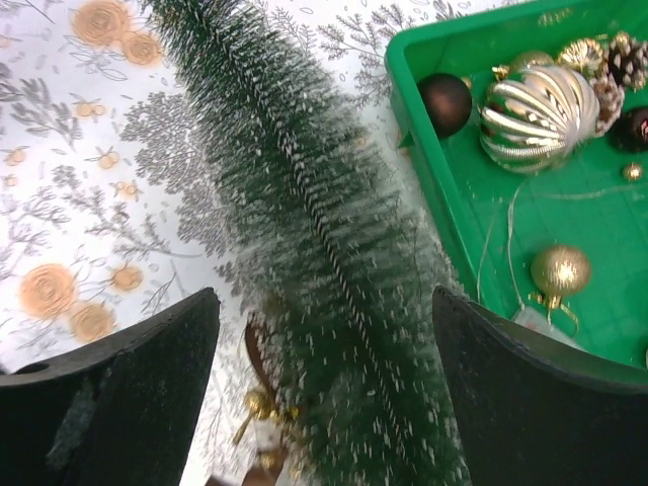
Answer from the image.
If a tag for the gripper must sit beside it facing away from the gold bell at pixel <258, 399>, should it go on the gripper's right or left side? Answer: right
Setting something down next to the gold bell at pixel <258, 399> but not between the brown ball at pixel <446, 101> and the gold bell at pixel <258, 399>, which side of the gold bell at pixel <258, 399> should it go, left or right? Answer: left
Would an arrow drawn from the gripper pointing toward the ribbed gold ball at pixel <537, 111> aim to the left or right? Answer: right
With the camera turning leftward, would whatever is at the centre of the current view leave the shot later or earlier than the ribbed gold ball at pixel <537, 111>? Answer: later
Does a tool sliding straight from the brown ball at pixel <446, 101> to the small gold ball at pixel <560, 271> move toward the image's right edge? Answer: yes
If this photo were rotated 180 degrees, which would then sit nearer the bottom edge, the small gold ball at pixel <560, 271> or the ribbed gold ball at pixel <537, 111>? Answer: the ribbed gold ball
